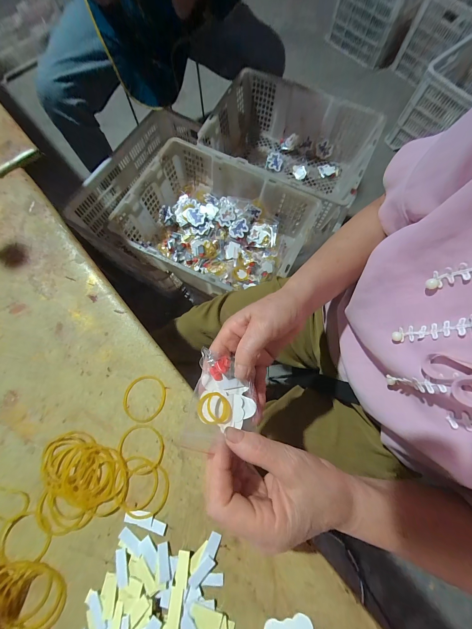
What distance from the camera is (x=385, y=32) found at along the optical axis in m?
1.12

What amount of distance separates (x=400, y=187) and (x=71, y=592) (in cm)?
55.6

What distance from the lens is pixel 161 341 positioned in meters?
0.63

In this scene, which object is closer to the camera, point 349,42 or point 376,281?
point 376,281

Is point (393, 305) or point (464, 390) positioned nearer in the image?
point (464, 390)

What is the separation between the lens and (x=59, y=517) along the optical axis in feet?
0.80

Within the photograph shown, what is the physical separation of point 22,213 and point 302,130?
33.75 inches

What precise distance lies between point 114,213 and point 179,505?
65.0 cm

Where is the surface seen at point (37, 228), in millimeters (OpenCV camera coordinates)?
(-270, -117, 324)

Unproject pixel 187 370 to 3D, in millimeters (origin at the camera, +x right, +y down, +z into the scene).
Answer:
(-125, 143, 607)

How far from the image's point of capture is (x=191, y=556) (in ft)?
0.77

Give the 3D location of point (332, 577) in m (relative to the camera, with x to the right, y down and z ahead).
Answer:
(0.095, 0.258, 0.233)

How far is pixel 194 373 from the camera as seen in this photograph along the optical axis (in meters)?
0.61

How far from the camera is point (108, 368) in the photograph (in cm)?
28.4

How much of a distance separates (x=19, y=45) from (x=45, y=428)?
5.884 ft

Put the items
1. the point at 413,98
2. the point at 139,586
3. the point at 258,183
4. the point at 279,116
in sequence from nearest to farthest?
the point at 139,586
the point at 258,183
the point at 279,116
the point at 413,98

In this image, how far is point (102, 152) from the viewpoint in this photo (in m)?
0.85

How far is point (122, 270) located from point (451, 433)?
3.697 feet

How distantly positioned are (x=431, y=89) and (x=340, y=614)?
1.55m

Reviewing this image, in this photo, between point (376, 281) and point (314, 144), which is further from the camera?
point (314, 144)

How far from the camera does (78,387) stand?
10.94 inches

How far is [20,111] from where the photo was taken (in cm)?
127.2

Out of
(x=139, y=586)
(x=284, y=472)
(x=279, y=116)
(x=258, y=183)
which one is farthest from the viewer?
(x=279, y=116)
